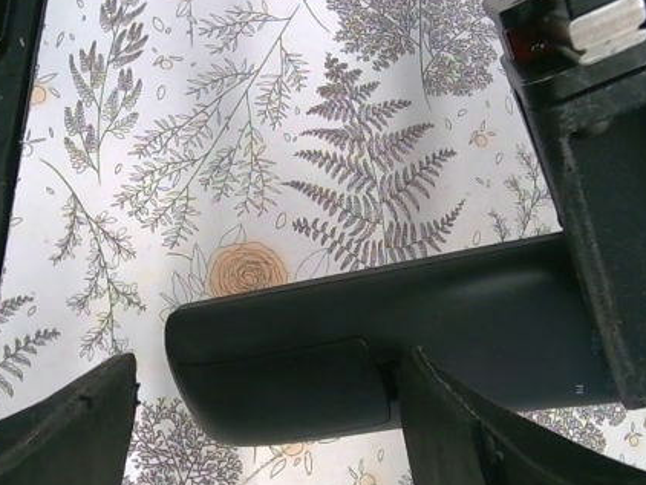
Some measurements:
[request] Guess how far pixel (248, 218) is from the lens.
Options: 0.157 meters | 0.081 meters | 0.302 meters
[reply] 0.302 meters
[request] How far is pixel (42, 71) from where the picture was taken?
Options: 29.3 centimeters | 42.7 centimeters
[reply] 29.3 centimeters
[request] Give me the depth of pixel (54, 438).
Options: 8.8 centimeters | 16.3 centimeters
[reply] 8.8 centimeters
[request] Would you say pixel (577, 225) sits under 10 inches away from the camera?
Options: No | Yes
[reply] Yes
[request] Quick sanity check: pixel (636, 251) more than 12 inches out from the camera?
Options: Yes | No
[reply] No
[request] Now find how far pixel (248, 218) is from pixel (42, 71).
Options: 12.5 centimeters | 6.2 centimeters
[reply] 12.5 centimeters
